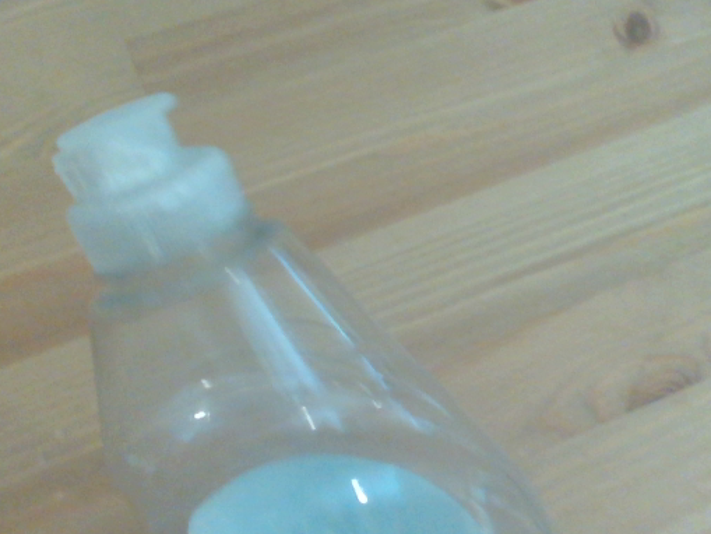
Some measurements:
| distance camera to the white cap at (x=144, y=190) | 34 cm |
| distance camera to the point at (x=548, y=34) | 40 cm |
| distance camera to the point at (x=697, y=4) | 41 cm |
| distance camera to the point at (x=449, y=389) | 32 cm |
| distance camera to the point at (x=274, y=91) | 38 cm |
